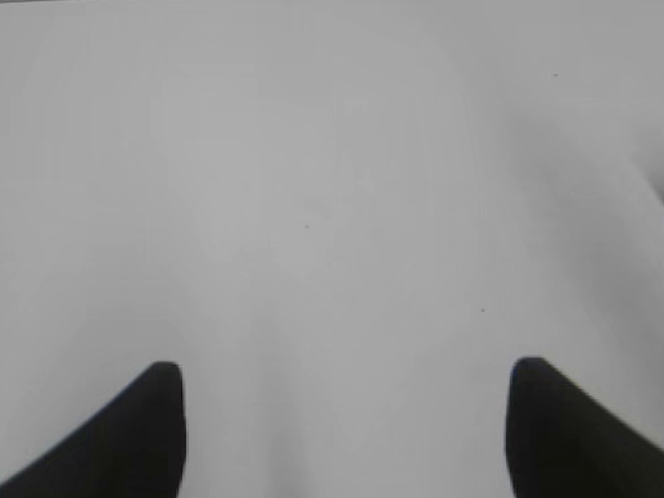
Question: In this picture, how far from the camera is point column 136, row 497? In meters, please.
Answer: 0.097 m.

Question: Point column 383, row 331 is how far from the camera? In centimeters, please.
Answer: 41.6 cm.

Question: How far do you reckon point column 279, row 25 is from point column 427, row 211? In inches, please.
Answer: 11.1 in.

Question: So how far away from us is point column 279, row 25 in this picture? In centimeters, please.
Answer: 63.9 cm.

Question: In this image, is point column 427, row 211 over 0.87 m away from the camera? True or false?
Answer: False.

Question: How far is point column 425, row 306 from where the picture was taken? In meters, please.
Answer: 0.429 m.

